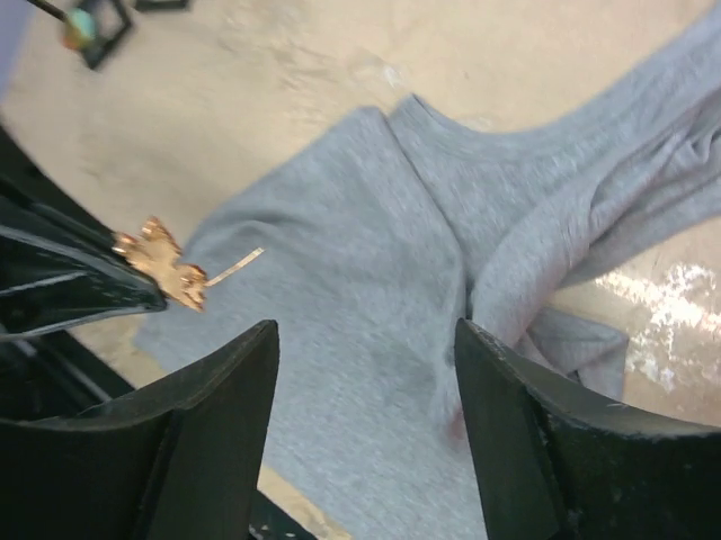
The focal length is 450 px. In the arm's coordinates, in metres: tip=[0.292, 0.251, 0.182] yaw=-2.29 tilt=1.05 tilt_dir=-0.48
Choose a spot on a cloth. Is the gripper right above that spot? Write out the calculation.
Cloth: at (414, 222)
Spot straight below the gripper: (462, 331)
Offset right in the image ≈ -0.028 m
Offset up in the image ≈ 0.075 m
Image right, in the arm's axes = (cos(yaw), sin(yaw)) = (cos(-2.29), sin(-2.29)) = (-0.659, -0.752)
Image up, in the arm's axes = (-sin(yaw), cos(yaw)) = (0.752, -0.659)
Move = offset right · image right + offset up · image up = -0.028 · (-0.659, -0.752) + 0.075 · (0.752, -0.659) = (0.075, -0.028) m
New position = tip + move = (0.292, 0.251) + (0.075, -0.028) = (0.367, 0.223) m
Distance to move = √(0.075² + (-0.028)²) = 0.080 m
Lined up (within 0.02 m)? 0.080 ≥ 0.02, so no
